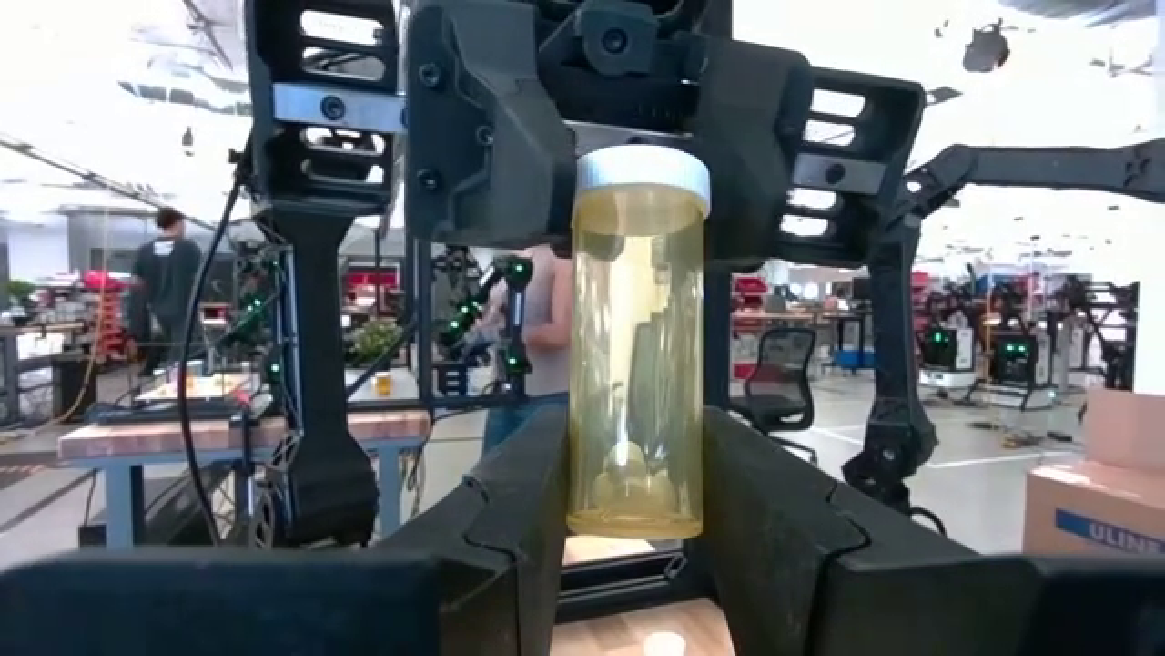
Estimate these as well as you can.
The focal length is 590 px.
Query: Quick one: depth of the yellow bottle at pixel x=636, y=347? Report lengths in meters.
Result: Measured from the camera, the yellow bottle at pixel x=636, y=347 is 0.101 m away.
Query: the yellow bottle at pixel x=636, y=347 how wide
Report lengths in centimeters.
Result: Edge to edge, the yellow bottle at pixel x=636, y=347 spans 2.3 cm.
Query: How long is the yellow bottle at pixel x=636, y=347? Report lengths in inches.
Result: The physical length of the yellow bottle at pixel x=636, y=347 comes to roughly 2.6 in.
